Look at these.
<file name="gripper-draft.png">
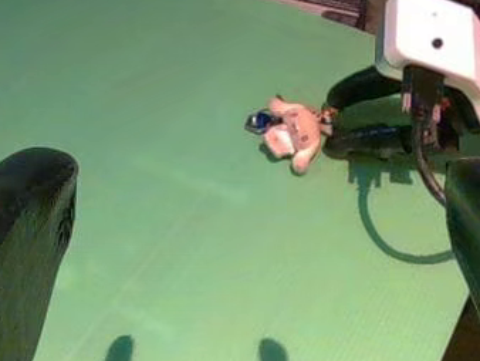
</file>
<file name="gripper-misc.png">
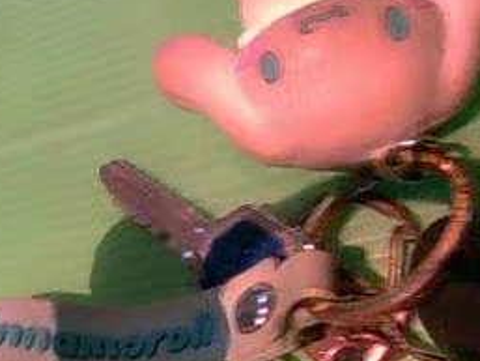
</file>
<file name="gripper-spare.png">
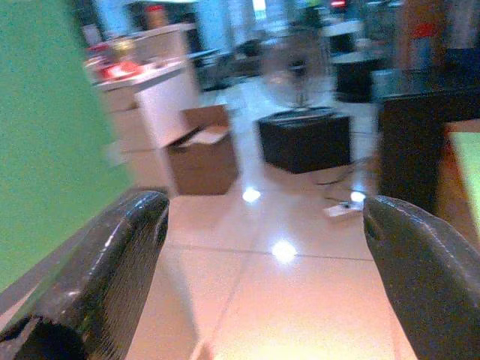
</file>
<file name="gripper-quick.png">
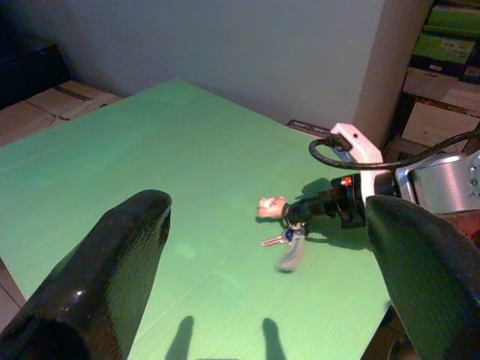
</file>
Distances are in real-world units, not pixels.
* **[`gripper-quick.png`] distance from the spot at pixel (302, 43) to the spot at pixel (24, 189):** 47.9 cm.
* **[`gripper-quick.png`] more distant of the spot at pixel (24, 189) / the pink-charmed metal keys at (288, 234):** The spot at pixel (24, 189).
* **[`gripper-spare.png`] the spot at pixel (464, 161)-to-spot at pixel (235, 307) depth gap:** 42.2 cm.
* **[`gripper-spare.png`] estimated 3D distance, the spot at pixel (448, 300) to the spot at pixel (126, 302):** 7.1 cm.
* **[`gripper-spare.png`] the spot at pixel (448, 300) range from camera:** 6.4 cm.
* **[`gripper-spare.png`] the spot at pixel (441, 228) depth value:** 7.3 cm.
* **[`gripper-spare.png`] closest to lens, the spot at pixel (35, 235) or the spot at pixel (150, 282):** The spot at pixel (150, 282).
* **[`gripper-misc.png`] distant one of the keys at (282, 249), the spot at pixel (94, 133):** The spot at pixel (94, 133).
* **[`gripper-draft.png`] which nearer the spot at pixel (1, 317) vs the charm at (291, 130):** The spot at pixel (1, 317).
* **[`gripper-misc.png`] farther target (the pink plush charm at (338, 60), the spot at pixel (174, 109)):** The spot at pixel (174, 109).
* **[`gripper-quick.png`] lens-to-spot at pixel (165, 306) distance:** 31.8 cm.
